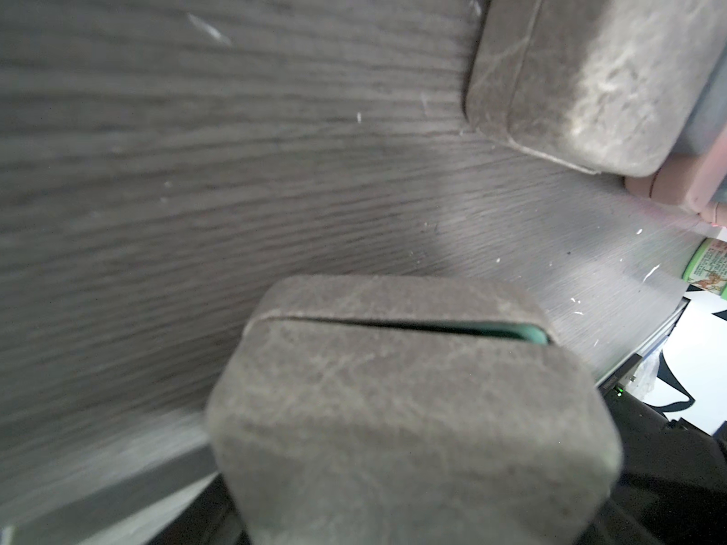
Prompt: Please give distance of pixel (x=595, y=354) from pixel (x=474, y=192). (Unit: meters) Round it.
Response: About 0.30 meters apart.

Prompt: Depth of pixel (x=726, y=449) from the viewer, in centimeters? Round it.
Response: Looks like 9 centimeters.

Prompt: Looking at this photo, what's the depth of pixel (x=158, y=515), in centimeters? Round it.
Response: Roughly 8 centimeters from the viewpoint.

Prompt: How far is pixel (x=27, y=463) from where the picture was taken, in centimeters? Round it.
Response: Roughly 6 centimeters.

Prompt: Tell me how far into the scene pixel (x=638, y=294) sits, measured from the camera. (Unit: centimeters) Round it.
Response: Roughly 28 centimeters.

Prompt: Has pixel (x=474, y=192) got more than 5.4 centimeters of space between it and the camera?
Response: yes

